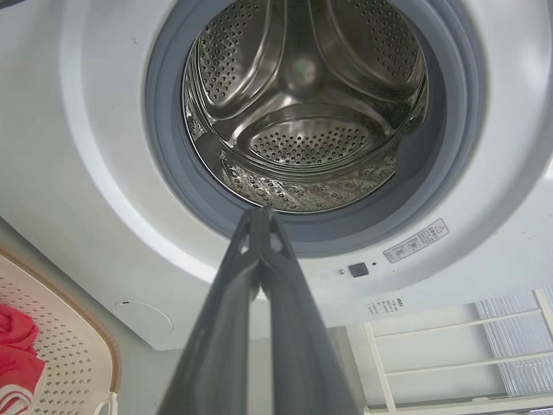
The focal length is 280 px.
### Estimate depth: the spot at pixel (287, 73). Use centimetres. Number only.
60.9

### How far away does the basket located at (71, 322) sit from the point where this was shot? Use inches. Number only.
14.4

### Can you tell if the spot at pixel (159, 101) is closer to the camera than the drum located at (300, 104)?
Yes.

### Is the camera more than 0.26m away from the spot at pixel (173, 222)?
Yes.

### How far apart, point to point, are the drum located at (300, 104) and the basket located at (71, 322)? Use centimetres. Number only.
58.1

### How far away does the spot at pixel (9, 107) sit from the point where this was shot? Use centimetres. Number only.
29.0

